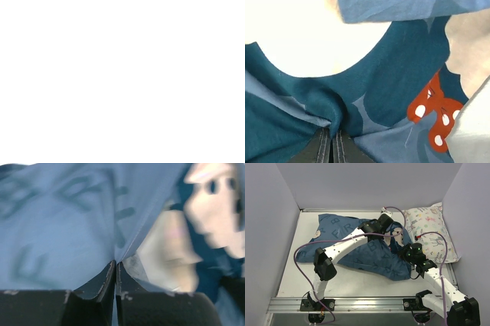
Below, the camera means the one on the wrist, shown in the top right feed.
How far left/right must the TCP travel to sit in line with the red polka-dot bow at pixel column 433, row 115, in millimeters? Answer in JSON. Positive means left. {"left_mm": -78}
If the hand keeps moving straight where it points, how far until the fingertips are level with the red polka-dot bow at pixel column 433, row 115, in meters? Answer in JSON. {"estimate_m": 0.023}
